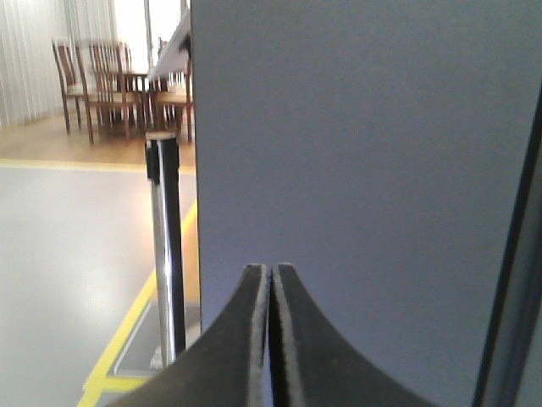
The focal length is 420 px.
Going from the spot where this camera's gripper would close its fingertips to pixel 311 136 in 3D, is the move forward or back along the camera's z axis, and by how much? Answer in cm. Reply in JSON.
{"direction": "forward", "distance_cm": 35.4}

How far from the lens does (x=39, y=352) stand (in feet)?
5.075

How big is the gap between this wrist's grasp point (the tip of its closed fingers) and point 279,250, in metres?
0.406

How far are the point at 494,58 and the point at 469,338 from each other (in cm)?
36.5

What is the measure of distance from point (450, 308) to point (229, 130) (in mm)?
360

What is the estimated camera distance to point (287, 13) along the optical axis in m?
0.452

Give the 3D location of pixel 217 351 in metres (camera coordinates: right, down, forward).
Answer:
(-0.010, 0.028, 0.074)

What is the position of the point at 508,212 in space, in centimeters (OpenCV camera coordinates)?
(28.2, 2.4, 50.4)

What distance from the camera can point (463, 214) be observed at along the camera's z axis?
1.620 feet

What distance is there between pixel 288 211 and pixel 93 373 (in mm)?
1279

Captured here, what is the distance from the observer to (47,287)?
1.953 meters

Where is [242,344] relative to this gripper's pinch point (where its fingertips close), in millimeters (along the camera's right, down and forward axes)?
(-6, -2, -44)

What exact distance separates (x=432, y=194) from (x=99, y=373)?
4.543 ft

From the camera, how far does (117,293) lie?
1885mm

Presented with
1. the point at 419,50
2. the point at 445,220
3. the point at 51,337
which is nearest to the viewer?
the point at 419,50

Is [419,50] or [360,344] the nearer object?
[419,50]

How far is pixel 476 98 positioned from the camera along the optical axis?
448 millimetres

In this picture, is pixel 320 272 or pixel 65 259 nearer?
pixel 320 272

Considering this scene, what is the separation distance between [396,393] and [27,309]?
208.9cm

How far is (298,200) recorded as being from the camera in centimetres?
50.7

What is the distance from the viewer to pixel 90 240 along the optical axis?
2393mm

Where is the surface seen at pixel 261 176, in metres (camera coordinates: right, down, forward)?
(-0.014, -0.018, 0.504)

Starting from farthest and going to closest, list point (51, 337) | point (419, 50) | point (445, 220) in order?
point (51, 337) → point (445, 220) → point (419, 50)

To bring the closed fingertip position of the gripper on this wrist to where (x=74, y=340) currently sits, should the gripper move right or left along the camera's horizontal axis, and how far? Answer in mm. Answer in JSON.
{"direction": "left", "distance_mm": 753}

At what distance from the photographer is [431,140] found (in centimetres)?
46.2

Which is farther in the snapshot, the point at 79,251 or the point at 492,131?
the point at 79,251

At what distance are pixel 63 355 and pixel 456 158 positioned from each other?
1.568m
